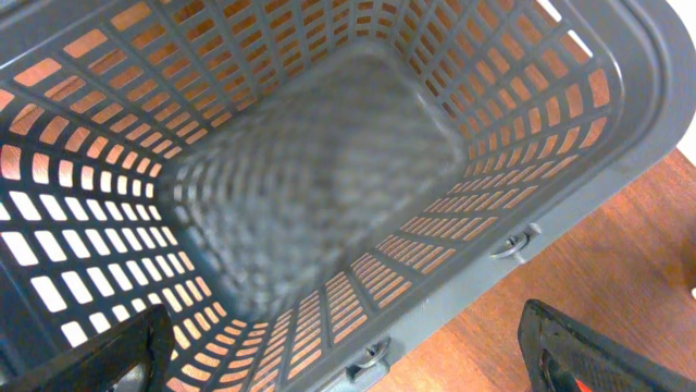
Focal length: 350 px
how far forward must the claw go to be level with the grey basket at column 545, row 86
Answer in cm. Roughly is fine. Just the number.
25
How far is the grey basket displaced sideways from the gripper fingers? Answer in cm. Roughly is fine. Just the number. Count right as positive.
17
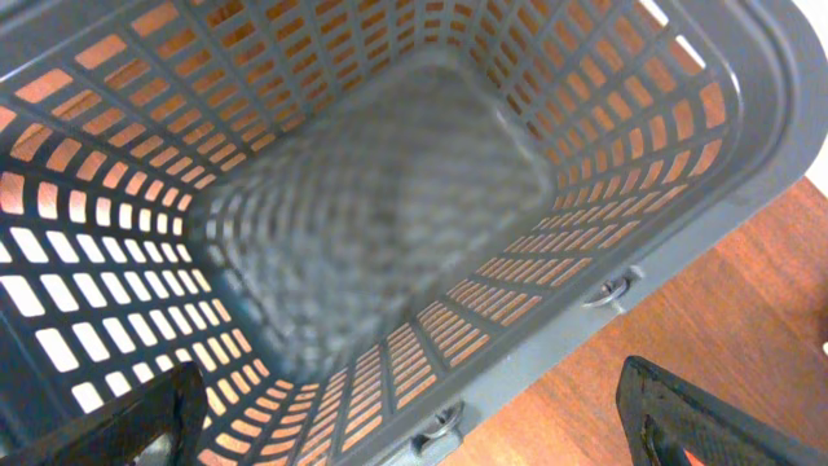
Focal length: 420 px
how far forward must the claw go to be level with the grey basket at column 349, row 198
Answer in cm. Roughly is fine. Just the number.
35
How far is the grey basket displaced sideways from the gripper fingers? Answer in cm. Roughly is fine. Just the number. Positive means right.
-7
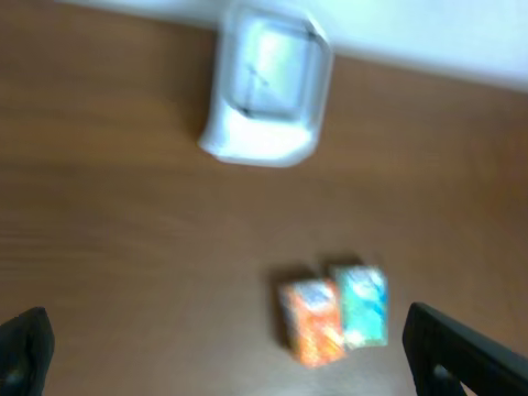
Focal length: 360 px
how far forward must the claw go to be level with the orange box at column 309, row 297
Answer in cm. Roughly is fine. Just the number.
20
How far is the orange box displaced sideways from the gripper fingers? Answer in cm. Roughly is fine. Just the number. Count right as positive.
8
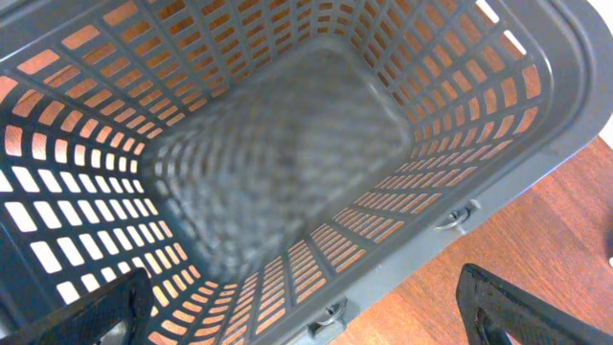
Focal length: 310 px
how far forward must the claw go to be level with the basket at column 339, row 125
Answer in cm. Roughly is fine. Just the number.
37
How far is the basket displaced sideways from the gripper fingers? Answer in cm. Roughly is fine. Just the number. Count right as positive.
5
